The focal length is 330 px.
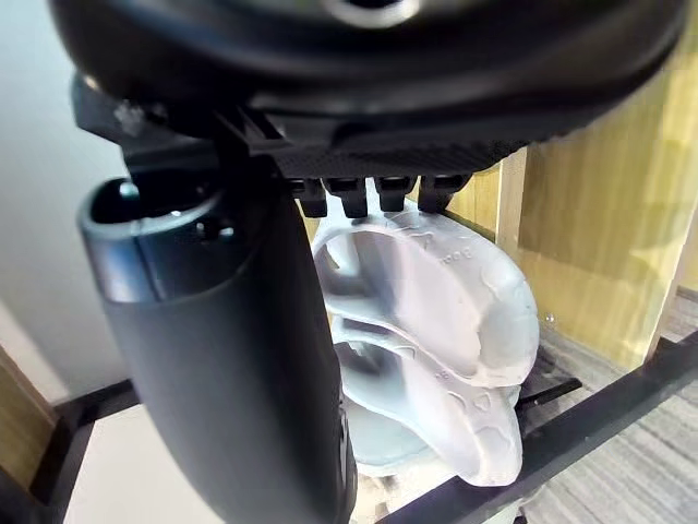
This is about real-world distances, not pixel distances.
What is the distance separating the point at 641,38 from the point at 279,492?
99mm

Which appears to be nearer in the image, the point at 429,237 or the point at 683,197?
the point at 429,237

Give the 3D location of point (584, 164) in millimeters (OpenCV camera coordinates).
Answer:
(183, -83, 265)

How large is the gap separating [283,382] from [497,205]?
109mm

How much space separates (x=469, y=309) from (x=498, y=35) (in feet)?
0.31

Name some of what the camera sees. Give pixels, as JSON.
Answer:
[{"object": "black bar", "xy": [611, 405]}]

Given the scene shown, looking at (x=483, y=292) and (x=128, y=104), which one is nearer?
(x=128, y=104)

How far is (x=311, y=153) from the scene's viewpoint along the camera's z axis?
0.189ft

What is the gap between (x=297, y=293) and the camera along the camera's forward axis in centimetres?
6.3

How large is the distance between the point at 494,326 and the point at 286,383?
0.09 m

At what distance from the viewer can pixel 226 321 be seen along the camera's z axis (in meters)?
0.05

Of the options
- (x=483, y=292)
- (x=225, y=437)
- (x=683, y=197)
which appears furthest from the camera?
(x=683, y=197)

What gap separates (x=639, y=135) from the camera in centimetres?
22.3

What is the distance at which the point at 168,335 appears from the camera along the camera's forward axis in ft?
0.16

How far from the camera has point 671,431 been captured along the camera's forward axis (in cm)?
51.8

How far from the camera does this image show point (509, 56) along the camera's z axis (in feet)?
0.14

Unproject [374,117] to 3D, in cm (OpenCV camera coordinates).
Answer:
(0.2, -2.2, 4.8)

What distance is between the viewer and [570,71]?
44 millimetres
